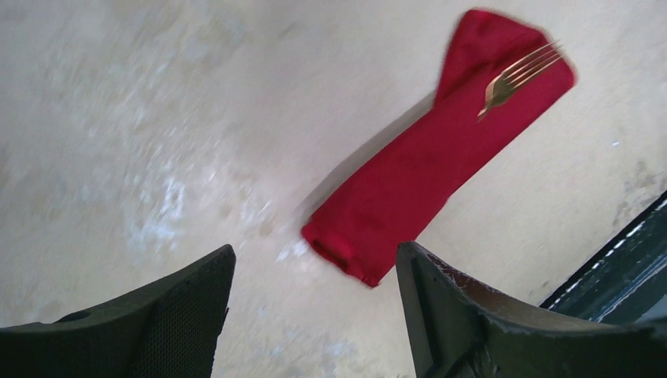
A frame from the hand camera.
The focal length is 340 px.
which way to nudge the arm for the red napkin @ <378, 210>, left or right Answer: Right.
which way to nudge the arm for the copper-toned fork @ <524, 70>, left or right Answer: Right.
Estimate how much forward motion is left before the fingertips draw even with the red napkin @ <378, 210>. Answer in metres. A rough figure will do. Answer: 0.09 m.
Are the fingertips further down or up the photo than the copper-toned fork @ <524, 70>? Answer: Down.
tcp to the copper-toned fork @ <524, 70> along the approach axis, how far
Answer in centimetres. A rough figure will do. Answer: 17 cm.
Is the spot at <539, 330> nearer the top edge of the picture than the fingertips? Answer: No.
